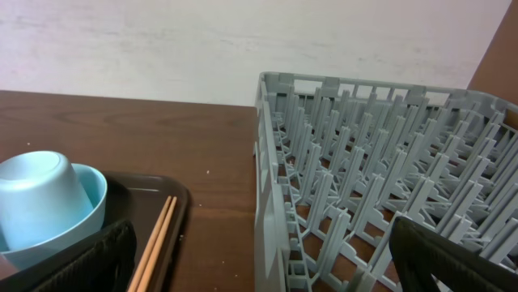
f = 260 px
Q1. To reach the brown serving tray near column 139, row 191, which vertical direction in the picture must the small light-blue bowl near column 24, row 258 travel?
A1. up

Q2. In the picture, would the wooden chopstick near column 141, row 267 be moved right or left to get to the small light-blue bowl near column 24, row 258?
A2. left

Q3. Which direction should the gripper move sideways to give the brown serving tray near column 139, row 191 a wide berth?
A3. right

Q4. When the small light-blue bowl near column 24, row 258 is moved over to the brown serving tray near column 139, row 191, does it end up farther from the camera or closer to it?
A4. farther

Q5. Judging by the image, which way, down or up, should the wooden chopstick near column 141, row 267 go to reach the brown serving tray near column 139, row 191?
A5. up

